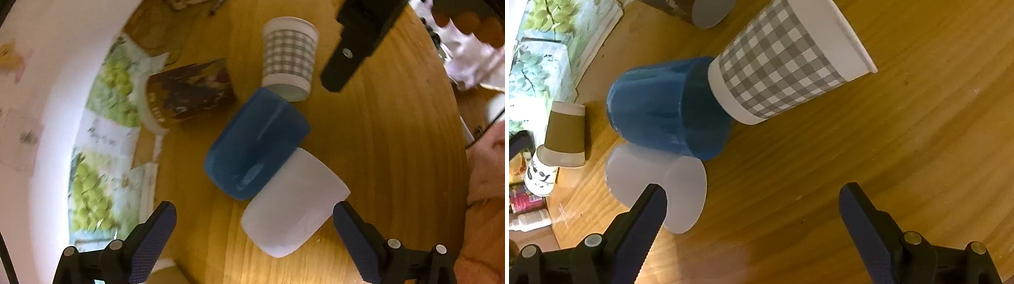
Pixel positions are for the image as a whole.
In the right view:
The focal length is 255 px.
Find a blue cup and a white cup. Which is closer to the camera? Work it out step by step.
Blue cup: pixel (667, 111), depth ~ 15.4 cm
White cup: pixel (687, 192), depth ~ 19.3 cm
Depths: 15.4 < 19.3
Closer: blue cup
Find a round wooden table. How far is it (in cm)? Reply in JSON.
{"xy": [936, 33], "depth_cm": 13.5}
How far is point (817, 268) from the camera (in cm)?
17.9
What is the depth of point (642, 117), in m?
0.169
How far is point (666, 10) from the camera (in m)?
0.174
